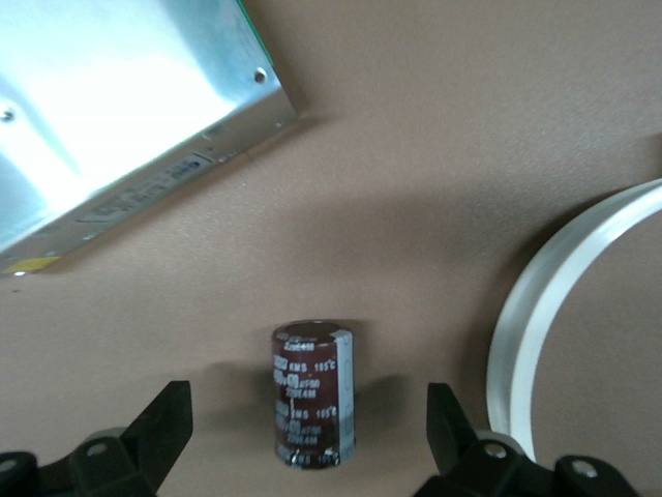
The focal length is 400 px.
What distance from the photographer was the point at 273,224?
16.0cm

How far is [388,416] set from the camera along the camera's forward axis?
0.538ft

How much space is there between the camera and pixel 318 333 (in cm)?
14.2

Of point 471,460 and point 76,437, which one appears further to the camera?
point 76,437

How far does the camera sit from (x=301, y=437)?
138 millimetres

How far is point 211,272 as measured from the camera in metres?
0.162

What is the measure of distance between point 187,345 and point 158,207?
0.057 m

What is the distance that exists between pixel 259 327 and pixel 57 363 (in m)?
0.088

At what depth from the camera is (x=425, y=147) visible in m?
0.155

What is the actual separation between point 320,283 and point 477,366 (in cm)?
7.1

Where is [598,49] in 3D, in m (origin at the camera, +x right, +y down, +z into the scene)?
(0.100, -0.077, 0.150)

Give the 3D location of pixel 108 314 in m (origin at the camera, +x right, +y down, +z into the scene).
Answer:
(-0.094, 0.025, 0.165)

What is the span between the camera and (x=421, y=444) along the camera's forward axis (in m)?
0.164

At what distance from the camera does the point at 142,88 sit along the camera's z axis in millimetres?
119

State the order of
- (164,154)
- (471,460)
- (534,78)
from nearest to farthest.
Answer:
(471,460) < (164,154) < (534,78)

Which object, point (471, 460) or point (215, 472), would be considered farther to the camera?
point (215, 472)

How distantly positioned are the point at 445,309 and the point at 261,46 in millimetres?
114

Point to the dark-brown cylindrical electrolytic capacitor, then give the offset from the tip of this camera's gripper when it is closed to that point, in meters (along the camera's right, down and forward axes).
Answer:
(311,392), offset (0.003, -0.014, -0.027)
